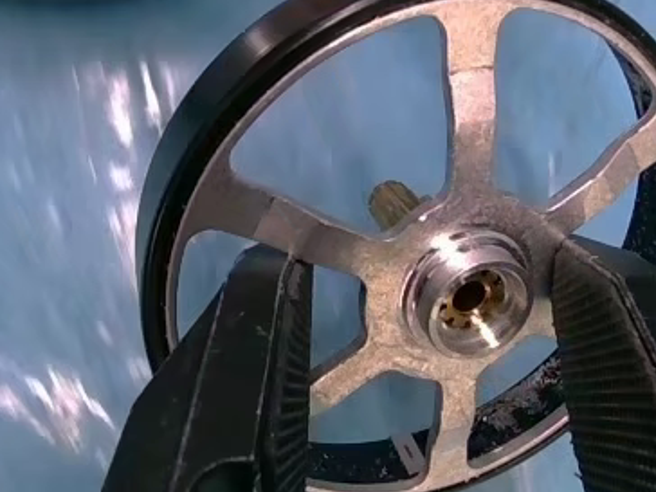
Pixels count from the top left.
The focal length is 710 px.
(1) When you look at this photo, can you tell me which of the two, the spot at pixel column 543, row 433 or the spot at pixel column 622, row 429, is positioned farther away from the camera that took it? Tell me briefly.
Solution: It's the spot at pixel column 543, row 433.
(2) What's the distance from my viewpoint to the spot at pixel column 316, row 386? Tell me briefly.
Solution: I'd say 10.0 centimetres.
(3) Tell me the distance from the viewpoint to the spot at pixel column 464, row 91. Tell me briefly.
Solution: Around 8.6 centimetres.
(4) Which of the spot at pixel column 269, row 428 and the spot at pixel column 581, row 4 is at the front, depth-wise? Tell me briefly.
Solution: The spot at pixel column 269, row 428.
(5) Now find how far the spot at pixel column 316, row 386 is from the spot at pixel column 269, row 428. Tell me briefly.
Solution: Approximately 3.6 centimetres.
